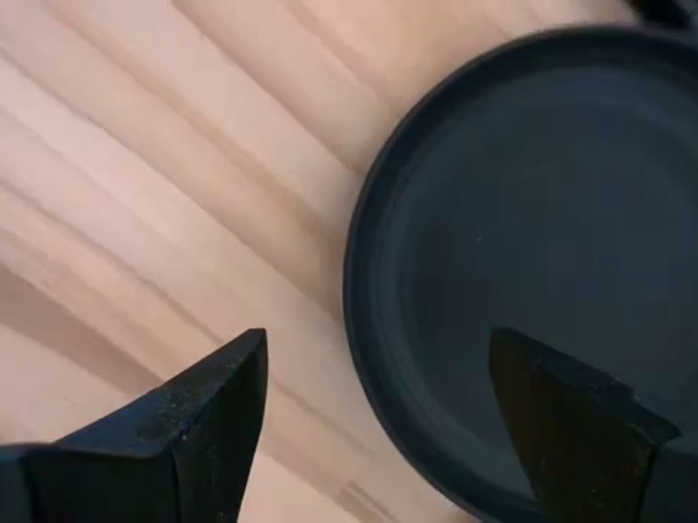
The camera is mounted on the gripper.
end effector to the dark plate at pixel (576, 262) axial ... 9.8cm.
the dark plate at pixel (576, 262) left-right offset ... Right 9.4cm.
